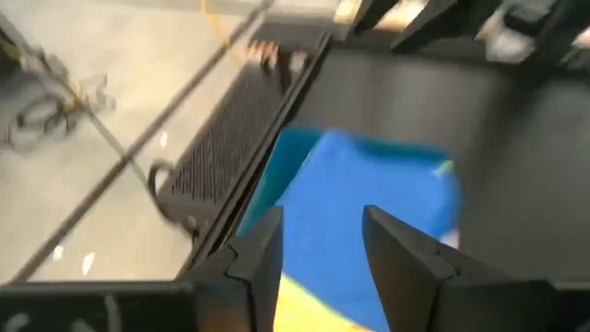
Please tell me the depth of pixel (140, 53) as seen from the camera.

7.6 feet

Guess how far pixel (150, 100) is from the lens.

6.4 feet

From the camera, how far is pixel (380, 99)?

1.5 feet

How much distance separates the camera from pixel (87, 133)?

6.0 feet

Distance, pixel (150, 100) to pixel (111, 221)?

2.9 feet

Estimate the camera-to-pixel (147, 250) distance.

4.3 feet

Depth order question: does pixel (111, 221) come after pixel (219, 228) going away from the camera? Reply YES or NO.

YES

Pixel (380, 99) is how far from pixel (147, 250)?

4.1 feet

